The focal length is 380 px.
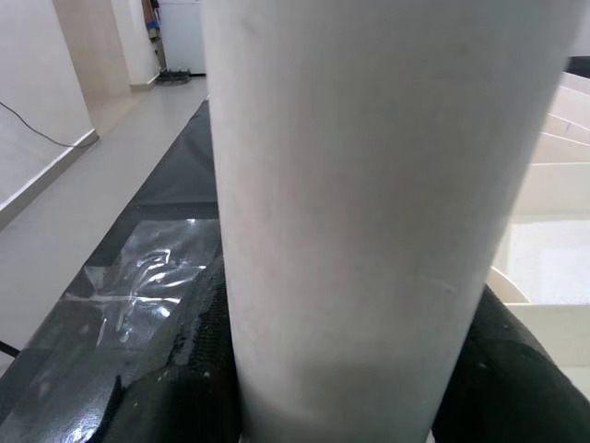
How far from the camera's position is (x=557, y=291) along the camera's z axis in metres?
0.219

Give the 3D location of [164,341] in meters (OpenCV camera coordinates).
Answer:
(-0.021, 0.020, 0.061)

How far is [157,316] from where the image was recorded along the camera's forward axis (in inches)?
8.65

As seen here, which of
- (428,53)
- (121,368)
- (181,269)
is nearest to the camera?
(428,53)

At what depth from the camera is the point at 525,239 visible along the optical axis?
0.258m

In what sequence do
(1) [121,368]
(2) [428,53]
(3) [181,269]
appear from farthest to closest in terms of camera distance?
1. (3) [181,269]
2. (1) [121,368]
3. (2) [428,53]

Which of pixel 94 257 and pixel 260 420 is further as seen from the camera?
pixel 94 257

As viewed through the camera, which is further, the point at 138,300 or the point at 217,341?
the point at 138,300

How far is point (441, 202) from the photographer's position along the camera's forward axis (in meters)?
0.051

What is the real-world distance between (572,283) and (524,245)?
0.124 ft

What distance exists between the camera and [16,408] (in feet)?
0.580

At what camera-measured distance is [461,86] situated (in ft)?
0.146

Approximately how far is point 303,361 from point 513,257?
23.4cm

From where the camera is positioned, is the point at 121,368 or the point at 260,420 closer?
the point at 260,420

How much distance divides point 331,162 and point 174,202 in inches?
11.62

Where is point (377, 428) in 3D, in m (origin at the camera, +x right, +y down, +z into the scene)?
(0.013, 0.032, 0.059)

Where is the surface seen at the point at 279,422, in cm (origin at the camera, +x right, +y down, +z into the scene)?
(-0.3, 3.2, 6.0)

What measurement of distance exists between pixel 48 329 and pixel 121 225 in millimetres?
102

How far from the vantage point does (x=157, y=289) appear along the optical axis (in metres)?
0.238

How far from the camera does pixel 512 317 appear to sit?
0.208 feet

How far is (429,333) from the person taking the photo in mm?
54

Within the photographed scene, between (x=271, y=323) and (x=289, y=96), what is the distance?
0.102 feet

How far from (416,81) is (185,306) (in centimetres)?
5.1
